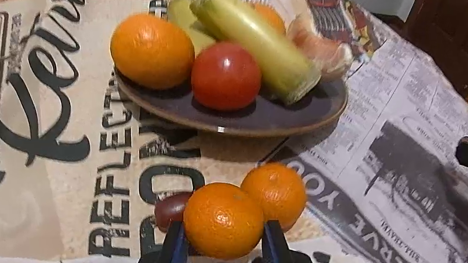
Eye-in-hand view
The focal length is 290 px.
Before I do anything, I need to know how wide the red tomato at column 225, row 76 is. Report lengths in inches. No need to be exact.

Maybe 2 inches.

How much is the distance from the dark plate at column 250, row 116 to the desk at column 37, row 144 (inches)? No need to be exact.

My estimate is 6 inches.

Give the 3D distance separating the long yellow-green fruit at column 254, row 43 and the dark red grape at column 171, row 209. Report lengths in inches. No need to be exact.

Estimated: 5 inches.

